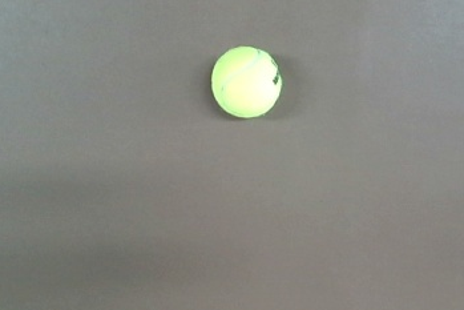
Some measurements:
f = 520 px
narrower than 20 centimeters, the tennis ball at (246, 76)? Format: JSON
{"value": true}
